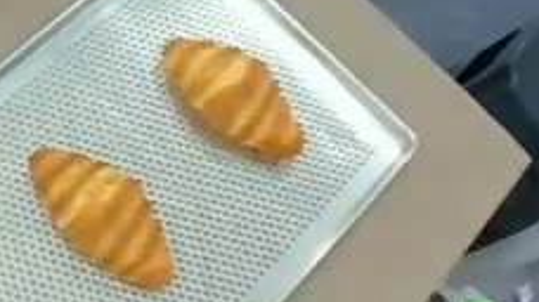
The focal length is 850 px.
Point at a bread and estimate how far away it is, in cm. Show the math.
Pixel: (100, 208)
Edge pixels: (39, 149), (169, 279)
Size in pixels = √((169 - 39)² + (279 - 149)²) = 184 px
Actual size ≈ 14.5 cm
Depth = focal length · actual size / size in pixels = 850 · 14.5 / 184 = 67.0 cm
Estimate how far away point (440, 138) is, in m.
0.778
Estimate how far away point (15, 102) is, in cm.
70.7
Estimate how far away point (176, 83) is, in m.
0.719
